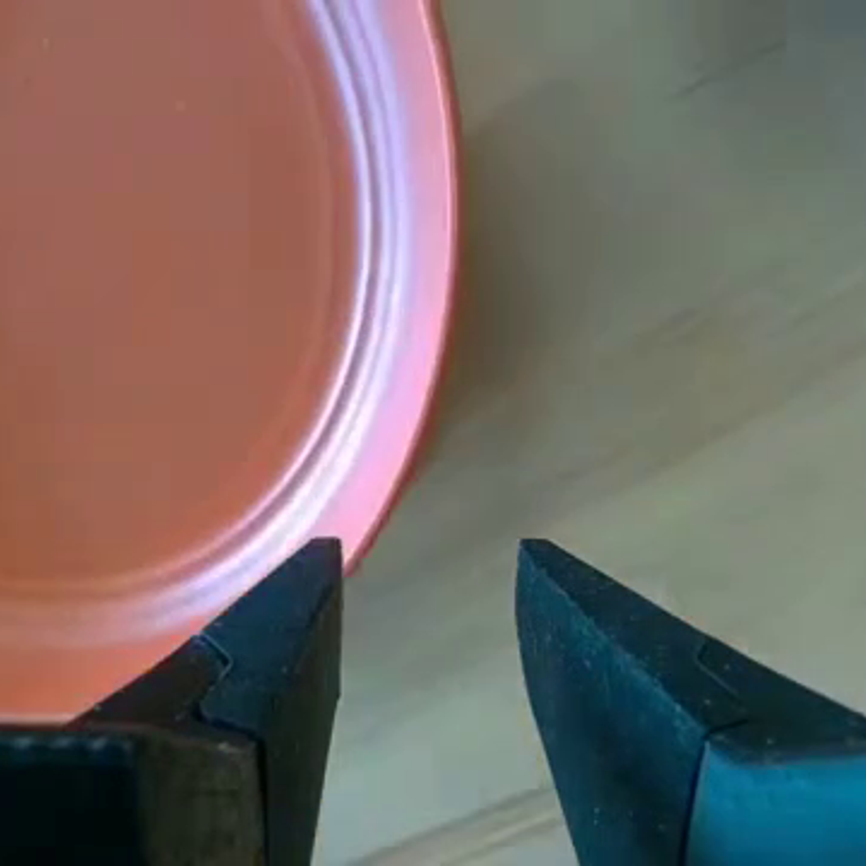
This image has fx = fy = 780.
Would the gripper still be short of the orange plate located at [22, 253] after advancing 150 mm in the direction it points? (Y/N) N
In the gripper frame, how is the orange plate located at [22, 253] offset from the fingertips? left: 8.0 cm, up: 3.7 cm, forward: 6.3 cm
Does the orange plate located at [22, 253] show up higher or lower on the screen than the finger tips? higher
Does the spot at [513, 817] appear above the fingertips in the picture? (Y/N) N
